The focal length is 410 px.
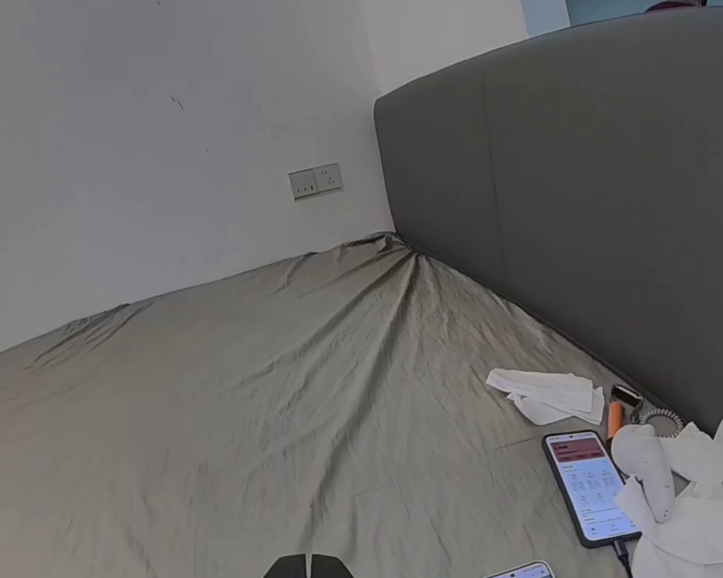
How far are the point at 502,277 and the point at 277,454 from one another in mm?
579

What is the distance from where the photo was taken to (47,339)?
3.977 ft

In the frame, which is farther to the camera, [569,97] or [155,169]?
[155,169]

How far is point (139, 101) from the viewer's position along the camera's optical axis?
3.919 ft

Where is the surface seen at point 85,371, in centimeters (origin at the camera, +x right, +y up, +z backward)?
(-70.5, -18.3, -87.7)

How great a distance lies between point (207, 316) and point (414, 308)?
56.5cm

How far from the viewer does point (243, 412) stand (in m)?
0.608

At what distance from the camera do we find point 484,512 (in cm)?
37.3

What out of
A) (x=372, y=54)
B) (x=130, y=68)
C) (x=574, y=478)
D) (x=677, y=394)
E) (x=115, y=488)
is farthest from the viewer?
(x=372, y=54)

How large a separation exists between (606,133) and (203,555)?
0.709 meters

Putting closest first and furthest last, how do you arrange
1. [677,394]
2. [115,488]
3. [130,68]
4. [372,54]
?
[677,394], [115,488], [130,68], [372,54]

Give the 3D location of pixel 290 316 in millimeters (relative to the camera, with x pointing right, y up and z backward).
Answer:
(-167, -62, -955)

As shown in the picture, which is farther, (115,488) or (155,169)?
(155,169)

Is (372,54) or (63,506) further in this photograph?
(372,54)

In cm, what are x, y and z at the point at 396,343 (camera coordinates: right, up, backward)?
(6.5, -9.9, -75.1)

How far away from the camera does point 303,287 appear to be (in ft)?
3.735

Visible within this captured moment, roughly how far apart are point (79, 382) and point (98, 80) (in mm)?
1034

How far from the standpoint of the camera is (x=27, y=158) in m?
1.118

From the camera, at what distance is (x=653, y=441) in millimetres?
372

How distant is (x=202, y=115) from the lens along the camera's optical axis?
4.155 ft

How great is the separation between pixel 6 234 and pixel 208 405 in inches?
49.31

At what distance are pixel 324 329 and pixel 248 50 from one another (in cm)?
103.1

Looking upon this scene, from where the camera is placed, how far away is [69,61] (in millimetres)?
1071
